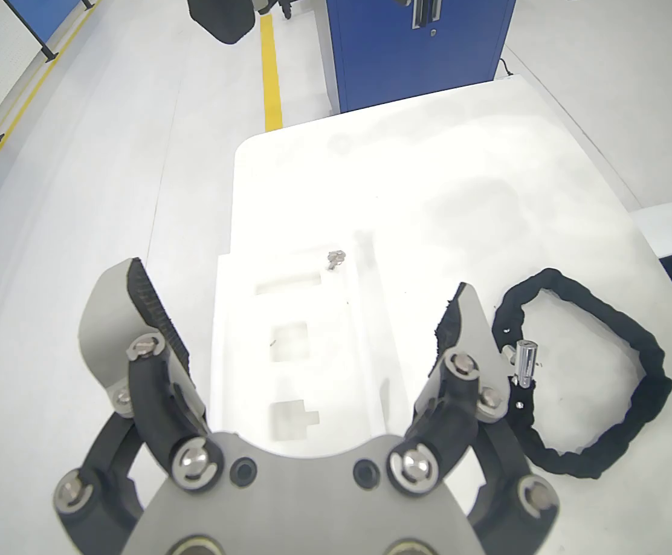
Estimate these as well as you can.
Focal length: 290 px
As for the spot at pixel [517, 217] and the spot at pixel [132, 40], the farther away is the spot at pixel [132, 40].
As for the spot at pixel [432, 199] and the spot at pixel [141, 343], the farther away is the spot at pixel [432, 199].
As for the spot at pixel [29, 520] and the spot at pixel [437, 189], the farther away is the spot at pixel [29, 520].
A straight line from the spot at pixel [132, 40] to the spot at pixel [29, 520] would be three hundred sixty-two centimetres long.
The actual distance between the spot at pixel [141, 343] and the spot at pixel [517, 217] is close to forty-nine centimetres.
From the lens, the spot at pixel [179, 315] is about one hundred eleven centimetres away.
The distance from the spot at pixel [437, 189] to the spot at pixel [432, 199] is two centimetres.
